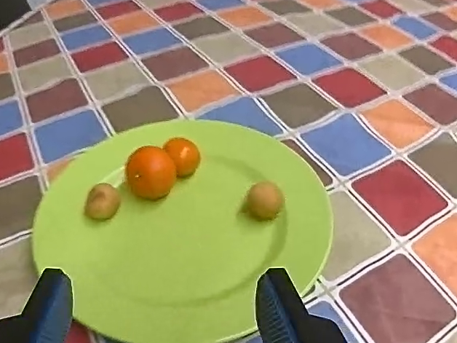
Operator: Hey, quick one: is the green plate at (163, 274) or the orange at (150, 172) the smaller object in real life?
Robot: orange
Operator: Given the orange at (150, 172), is the green plate at (163, 274) down or up from it in the picture?
Robot: down
Operator: To be centred horizontally in the shot, must the orange at (150, 172) move to the right or to the left?
Robot: right
